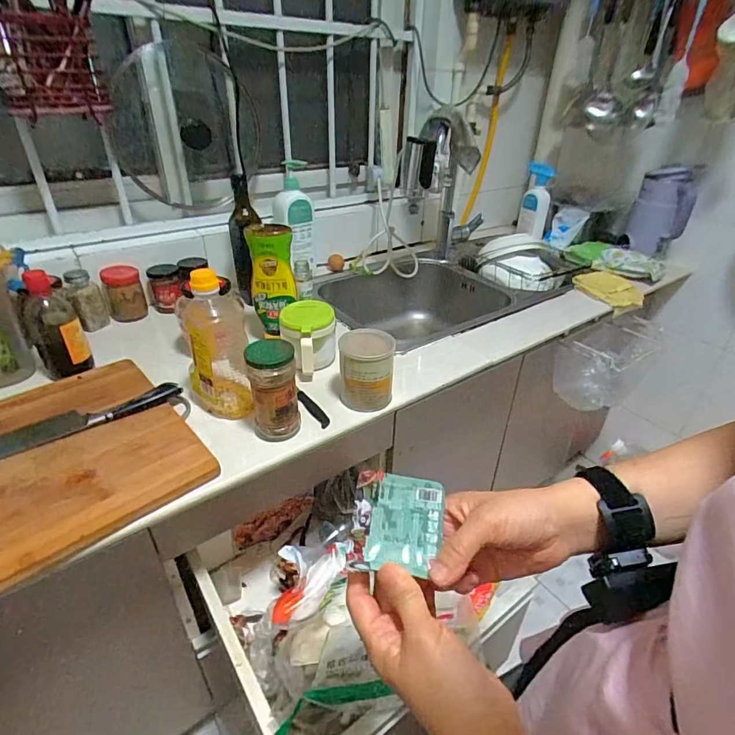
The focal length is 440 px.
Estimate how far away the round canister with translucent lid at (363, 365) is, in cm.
69.8
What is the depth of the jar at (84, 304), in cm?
88.7
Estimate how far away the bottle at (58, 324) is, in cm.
72.8
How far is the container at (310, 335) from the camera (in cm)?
77.2
